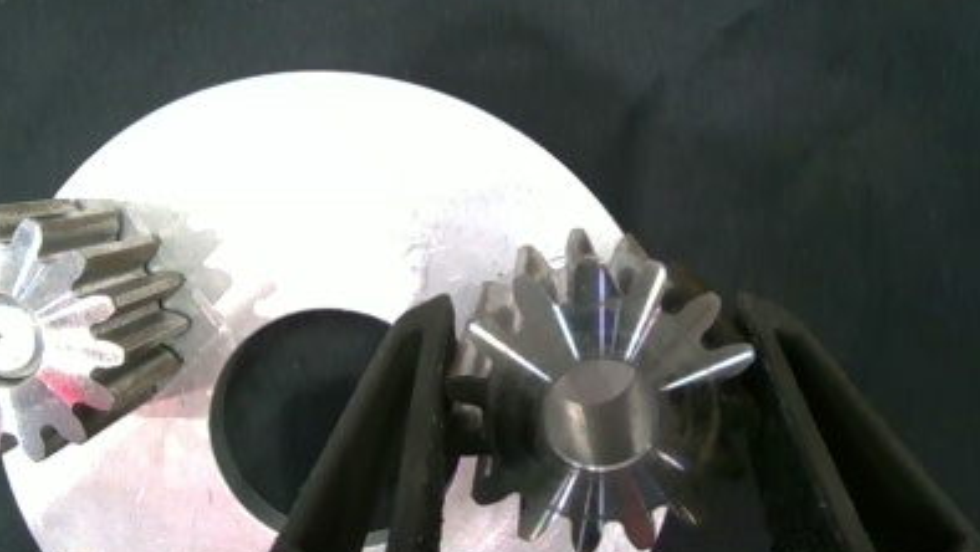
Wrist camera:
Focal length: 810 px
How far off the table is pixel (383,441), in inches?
2.7 in.
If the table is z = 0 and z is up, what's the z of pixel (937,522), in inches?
3.4 in.
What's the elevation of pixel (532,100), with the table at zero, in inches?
0.0 in.
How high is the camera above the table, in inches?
6.3 in.
